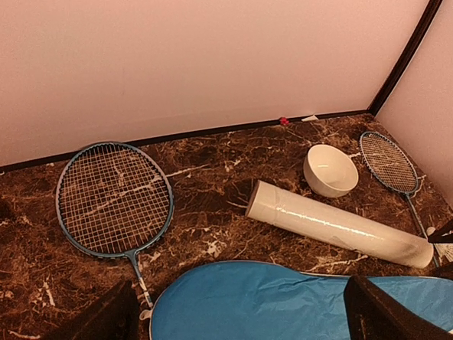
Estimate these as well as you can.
After mirroring the image left-to-right, is the long white tube on the right or left side?
Left

To approach the long white tube from its side facing toward the gripper, should you come in from the left or right, in the camera's view?
Left

